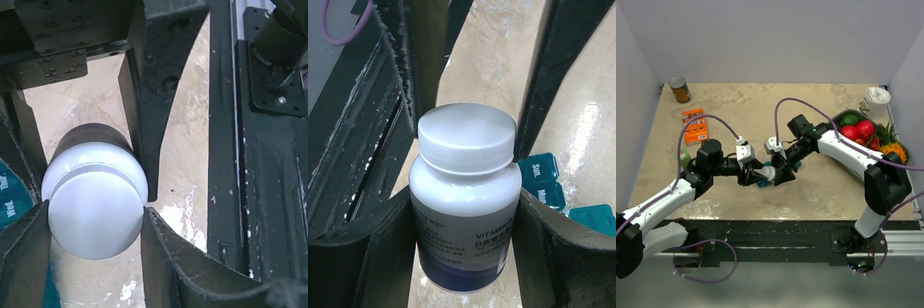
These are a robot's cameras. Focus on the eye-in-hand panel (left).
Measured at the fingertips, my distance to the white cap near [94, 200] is 1.8cm.
